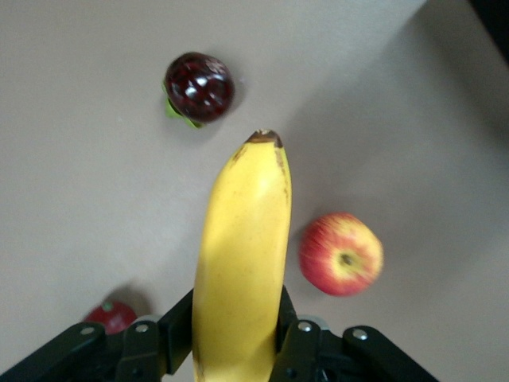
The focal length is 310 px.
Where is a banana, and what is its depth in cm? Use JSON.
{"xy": [239, 263], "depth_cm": 12.0}
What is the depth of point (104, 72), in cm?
30.1
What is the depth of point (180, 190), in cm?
31.8
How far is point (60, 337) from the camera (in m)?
0.106
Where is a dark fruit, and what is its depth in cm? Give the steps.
Location: (198, 87)
Endpoints: (167, 69), (229, 105)
Span in pixels = sqrt((229 - 167)^2 + (105 - 69)^2) = 72 px
Real span ≈ 5.9 cm
Depth = focal length * real span / span in pixels = 310 * 5.9 / 72 = 25.4 cm
